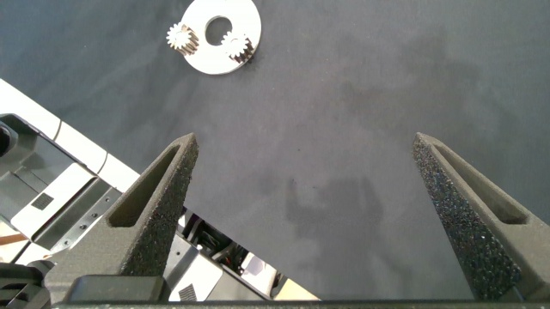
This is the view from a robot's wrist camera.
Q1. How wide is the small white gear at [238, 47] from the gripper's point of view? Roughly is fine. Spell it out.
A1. Forty-eight millimetres.

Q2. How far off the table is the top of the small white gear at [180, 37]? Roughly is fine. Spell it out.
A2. Thirty millimetres.

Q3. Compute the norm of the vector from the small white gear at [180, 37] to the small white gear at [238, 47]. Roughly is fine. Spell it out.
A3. Ninety-five millimetres.

